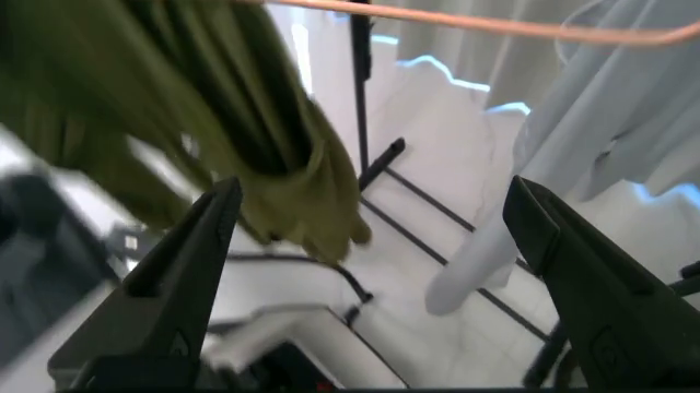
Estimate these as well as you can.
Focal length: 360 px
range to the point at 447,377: 92.0 cm
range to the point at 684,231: 104.8 cm
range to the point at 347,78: 145.2 cm
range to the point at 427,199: 116.7 cm
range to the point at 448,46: 134.1 cm
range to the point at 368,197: 118.7 cm
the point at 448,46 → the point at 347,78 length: 41.4 cm
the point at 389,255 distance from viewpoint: 108.6 cm
